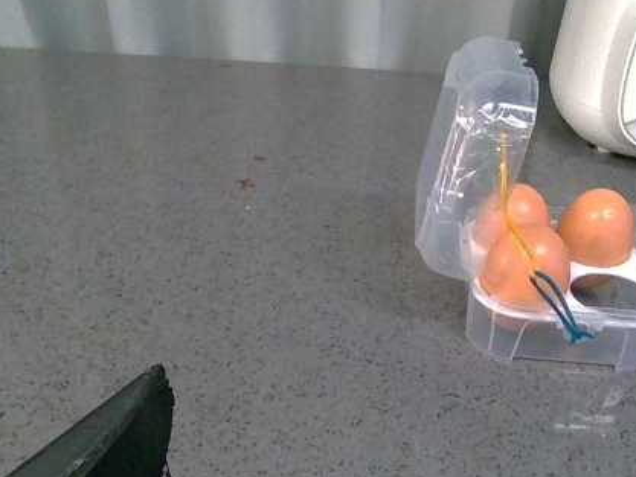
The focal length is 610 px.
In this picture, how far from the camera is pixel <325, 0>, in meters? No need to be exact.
0.73

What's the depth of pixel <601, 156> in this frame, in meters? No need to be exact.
0.52

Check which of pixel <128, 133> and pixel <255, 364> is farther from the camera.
pixel <128, 133>

